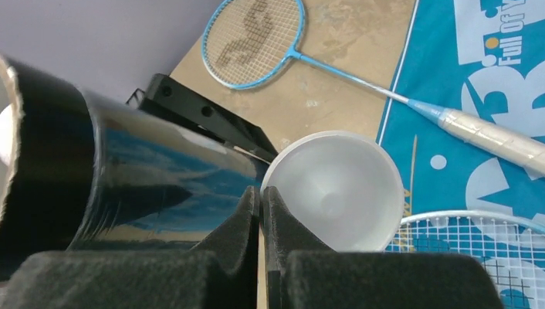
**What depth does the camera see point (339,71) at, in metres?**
0.468 metres

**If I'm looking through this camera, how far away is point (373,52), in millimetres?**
458 millimetres

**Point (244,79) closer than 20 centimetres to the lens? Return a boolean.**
false

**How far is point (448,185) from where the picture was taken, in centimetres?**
35.6 centimetres

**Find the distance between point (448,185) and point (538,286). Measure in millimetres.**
113 millimetres

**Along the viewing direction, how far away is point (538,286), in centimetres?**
29.3 centimetres

